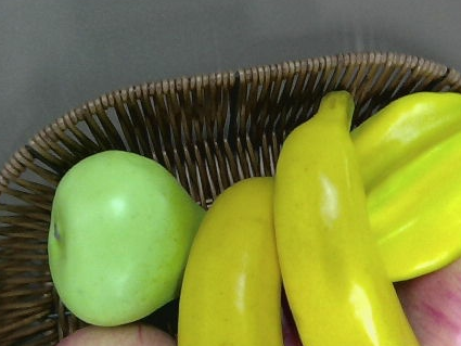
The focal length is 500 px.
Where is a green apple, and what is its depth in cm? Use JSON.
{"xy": [117, 238], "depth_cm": 19.6}
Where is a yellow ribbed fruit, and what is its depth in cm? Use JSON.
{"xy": [443, 182], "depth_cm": 19.3}
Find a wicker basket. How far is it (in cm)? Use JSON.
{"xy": [159, 106], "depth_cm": 23.9}
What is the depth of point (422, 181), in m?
0.19
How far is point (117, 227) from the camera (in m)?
0.20
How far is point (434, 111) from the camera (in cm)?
20.7
